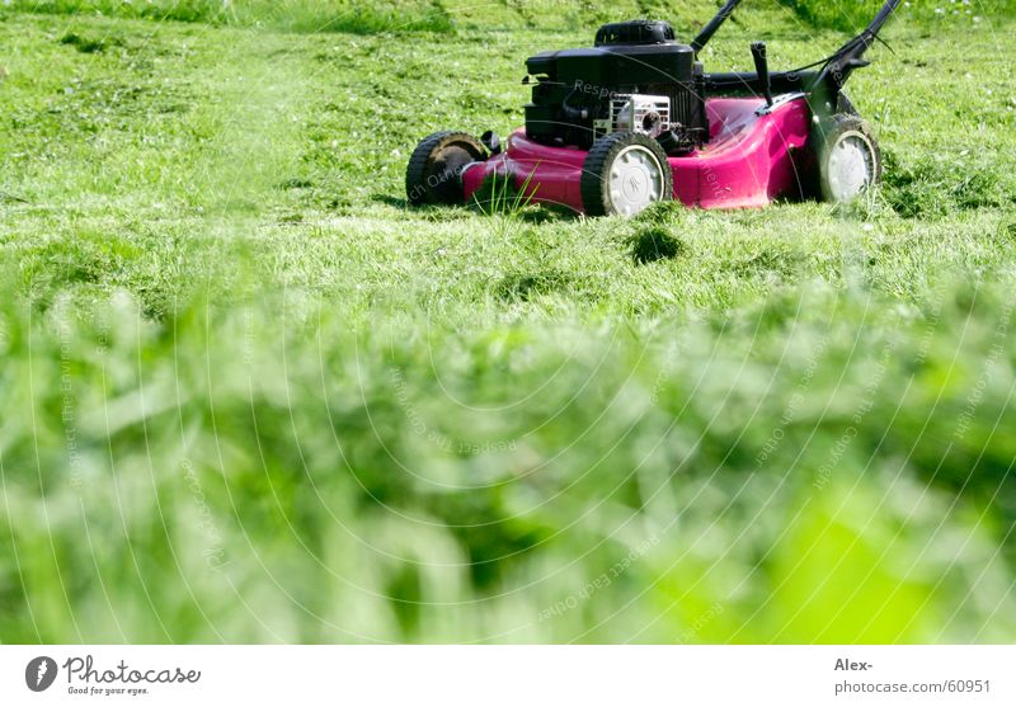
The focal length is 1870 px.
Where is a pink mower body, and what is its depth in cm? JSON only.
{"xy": [699, 177], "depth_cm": 379.5}
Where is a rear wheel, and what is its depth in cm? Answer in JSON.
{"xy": [847, 159], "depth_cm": 391.9}
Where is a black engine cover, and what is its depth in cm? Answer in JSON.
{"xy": [611, 76], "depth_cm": 375.5}
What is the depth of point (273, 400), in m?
1.813
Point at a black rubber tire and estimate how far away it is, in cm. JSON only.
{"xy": [603, 165], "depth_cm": 353.8}
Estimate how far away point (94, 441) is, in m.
1.782
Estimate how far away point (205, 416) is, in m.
1.797
